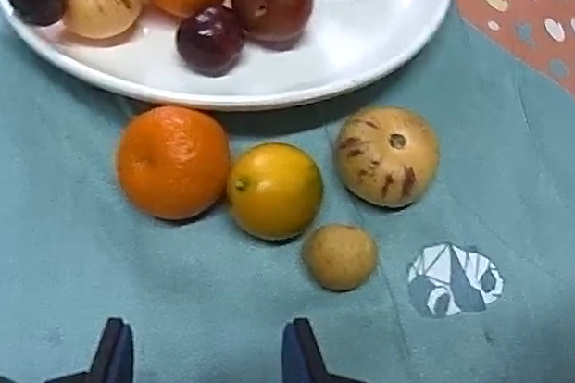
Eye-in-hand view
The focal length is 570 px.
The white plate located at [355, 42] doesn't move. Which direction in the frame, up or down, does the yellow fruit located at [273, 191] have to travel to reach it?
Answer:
up
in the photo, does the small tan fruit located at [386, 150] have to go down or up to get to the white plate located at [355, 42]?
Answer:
up
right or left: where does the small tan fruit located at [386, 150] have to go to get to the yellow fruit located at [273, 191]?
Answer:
left
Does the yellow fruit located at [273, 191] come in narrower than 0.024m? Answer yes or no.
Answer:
no
